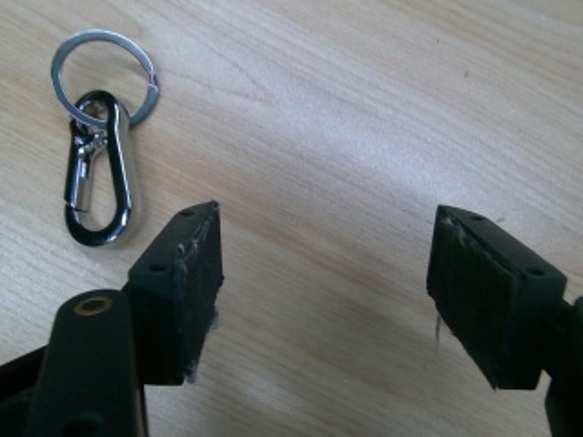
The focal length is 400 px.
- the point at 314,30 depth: 13 centimeters.
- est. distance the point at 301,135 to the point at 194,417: 9 centimeters.
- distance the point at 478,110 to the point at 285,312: 9 centimeters.
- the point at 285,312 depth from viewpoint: 12 centimeters.
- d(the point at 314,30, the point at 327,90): 2 centimeters.
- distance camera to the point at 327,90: 13 centimeters.
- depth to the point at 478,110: 13 centimeters.
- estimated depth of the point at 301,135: 13 centimeters.
